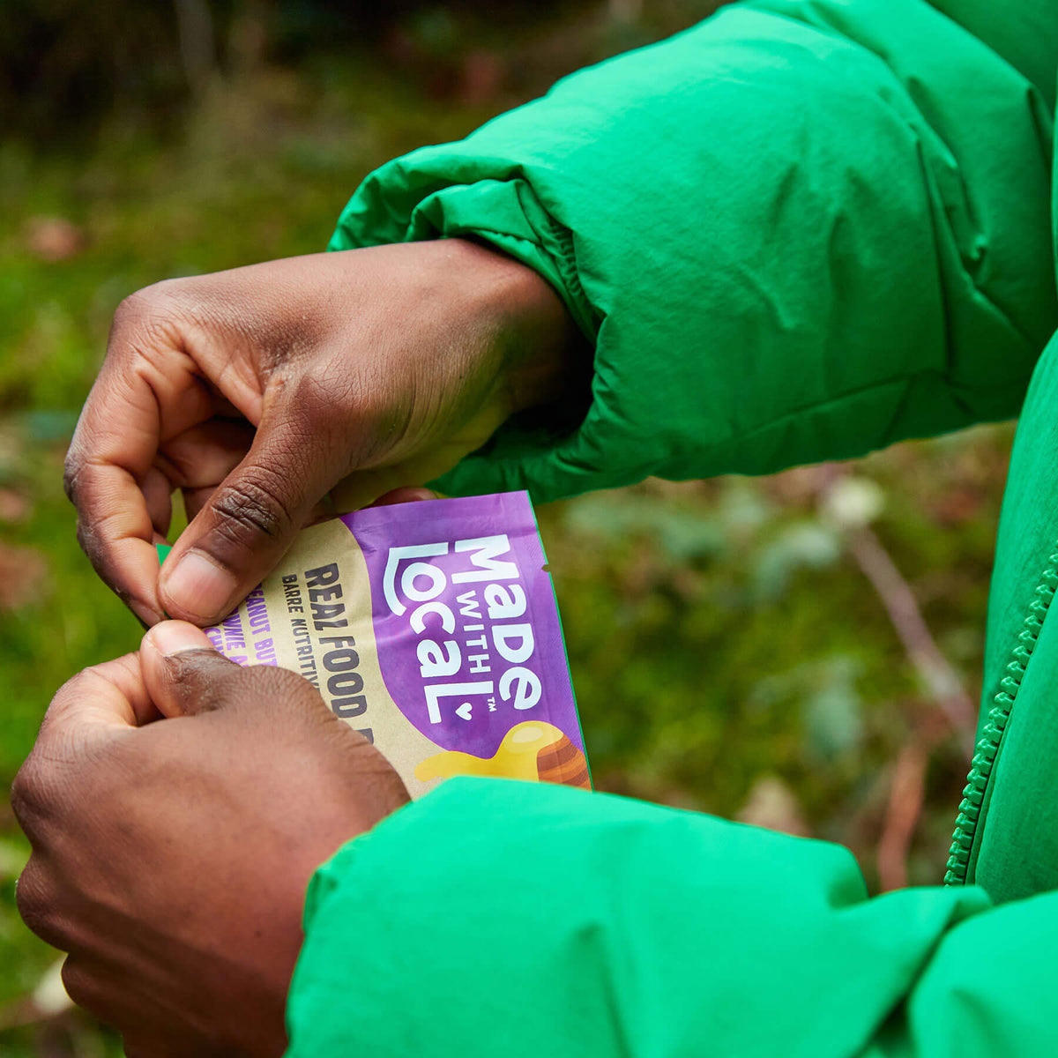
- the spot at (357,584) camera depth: 0.340 metres.
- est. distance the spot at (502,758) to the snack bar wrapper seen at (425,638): 0.032 metres.
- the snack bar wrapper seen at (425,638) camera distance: 0.334 metres.
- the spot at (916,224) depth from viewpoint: 0.357 metres.
